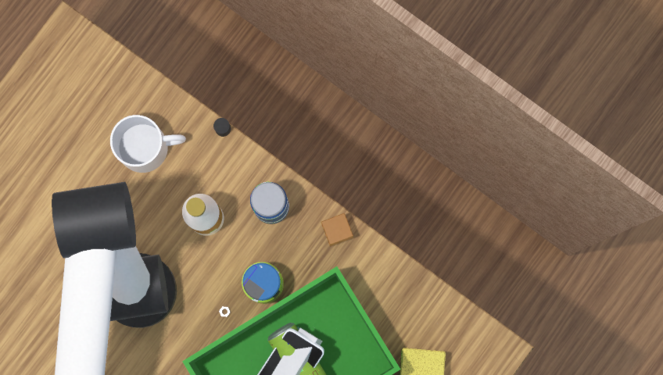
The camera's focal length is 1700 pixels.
[INFO] the spot at pixel (211, 81) camera range (meters): 3.7
[INFO] the mug @ (141, 143) camera range (meters): 3.0
[INFO] the cylinder @ (222, 126) camera range (meters): 2.9
[INFO] the spot at pixel (612, 30) camera range (meters): 3.7
[INFO] the cube @ (337, 230) camera range (meters): 2.9
[INFO] the bottle @ (202, 214) camera range (meters): 2.7
[INFO] distance camera to the spot at pixel (617, 138) (meters): 3.7
